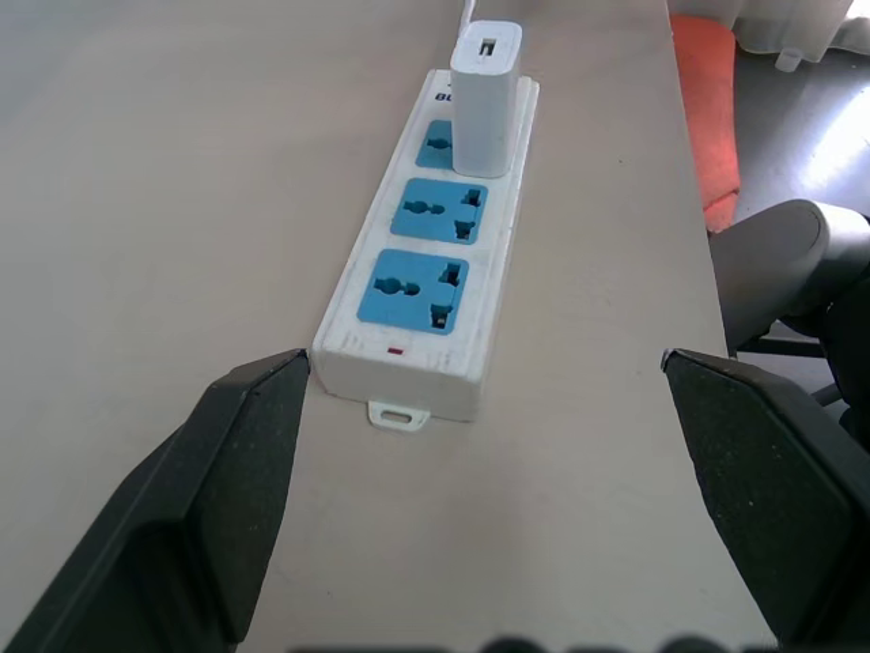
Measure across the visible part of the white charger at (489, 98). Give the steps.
True size ≈ 2.4 cm
Opposite edges: (452, 97), (516, 100)
Size in the image = √((516 − 452)² + (100 − 97)²) = 64 px
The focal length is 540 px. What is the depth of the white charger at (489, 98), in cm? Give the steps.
Distance = focal length × true size ÷ size in the image = 540 × 2.4 ÷ 64 = 20.2 cm
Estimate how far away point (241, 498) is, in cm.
7.0
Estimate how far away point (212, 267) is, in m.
0.236
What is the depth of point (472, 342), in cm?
17.8
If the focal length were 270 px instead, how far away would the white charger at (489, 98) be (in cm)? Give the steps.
Distance = focal length × true size ÷ size in the image = 270 × 2.4 ÷ 64 = 10.1 cm
